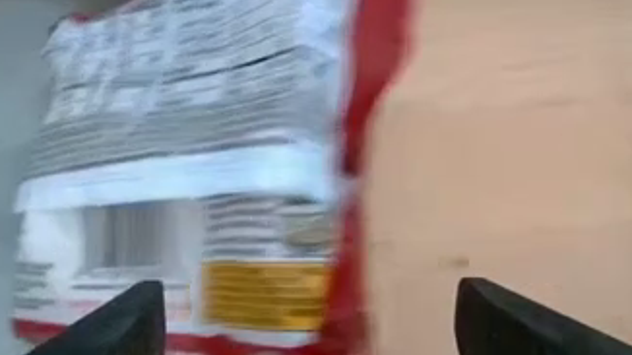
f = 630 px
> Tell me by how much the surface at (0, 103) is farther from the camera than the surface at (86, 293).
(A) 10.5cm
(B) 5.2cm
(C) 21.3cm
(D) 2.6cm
B
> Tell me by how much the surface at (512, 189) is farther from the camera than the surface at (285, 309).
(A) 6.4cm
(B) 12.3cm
B
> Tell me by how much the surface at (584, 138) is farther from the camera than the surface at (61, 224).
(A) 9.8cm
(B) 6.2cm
A
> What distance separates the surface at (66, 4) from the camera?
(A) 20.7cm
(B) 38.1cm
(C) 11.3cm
A
